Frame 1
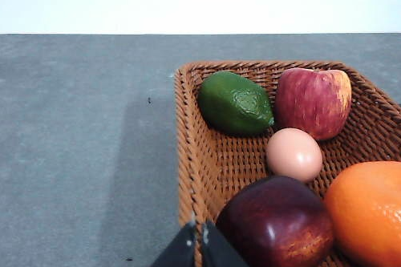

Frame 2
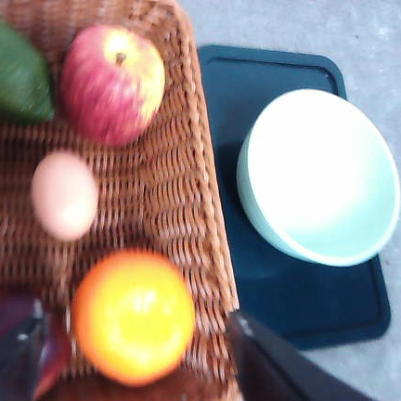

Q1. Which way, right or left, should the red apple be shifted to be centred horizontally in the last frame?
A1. right

